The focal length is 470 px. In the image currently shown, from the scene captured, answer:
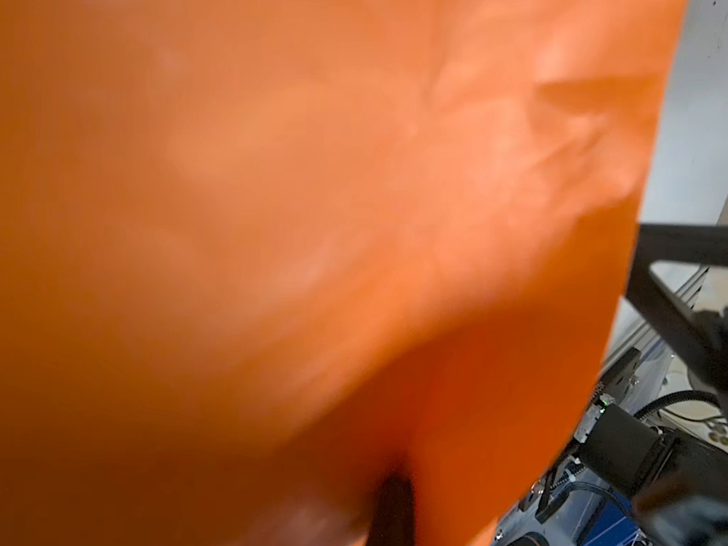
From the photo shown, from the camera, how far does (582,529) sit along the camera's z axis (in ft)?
2.31

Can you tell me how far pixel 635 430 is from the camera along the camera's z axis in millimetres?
426

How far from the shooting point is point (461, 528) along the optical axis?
0.261 ft

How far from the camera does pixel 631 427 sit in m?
0.43

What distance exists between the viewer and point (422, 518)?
0.08m
